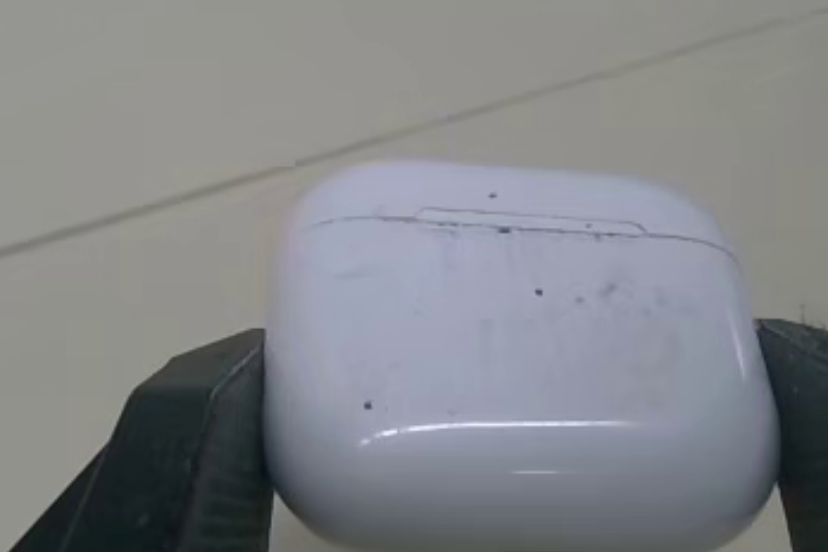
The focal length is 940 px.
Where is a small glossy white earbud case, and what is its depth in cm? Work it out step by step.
Position in the image: (519, 365)
Edges: (266, 348), (767, 383)
Size in pixels = sqrt((767 - 266)^2 + (383 - 348)^2) = 502 px
Actual size ≈ 4.8 cm
Depth = focal length * actual size / size in pixels = 940 * 4.8 / 502 = 9.0 cm
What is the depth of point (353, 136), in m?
0.263
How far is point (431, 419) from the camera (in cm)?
8.2
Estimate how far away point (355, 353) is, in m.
0.086
